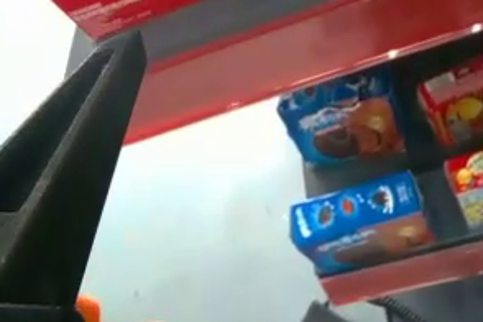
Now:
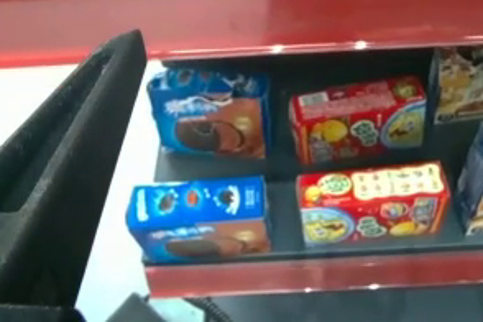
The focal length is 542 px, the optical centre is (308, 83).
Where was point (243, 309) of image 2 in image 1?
[423, 302]
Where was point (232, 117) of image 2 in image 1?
[364, 119]
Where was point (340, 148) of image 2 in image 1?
[480, 124]
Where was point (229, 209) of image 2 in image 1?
[385, 209]
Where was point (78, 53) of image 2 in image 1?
[215, 104]
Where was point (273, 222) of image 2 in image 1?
[432, 213]
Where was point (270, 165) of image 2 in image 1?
[411, 156]
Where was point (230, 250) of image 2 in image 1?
[396, 248]
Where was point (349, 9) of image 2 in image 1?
out of view
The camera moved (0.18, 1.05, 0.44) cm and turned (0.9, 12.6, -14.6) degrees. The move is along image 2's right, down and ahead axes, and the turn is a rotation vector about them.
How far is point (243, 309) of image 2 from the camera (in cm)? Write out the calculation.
Match in image 1: (423, 302)
Lens distortion: small
Corrected for the turn = (423, 302) rotated by (-0.9, -12.6, 14.6) degrees = (244, 316)
Parallax in y = 316 - 309 = 7 px, too small to triangulate
Depth by eye ≈ 88.3 cm
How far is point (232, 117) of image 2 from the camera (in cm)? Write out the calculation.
Match in image 1: (364, 119)
Lens distortion: small
Corrected for the turn = (364, 119) rotated by (-0.9, -12.6, 14.6) degrees = (234, 125)
Parallax in y = 125 - 117 = 8 px, too small to triangulate
Depth by eye ≈ 62.9 cm
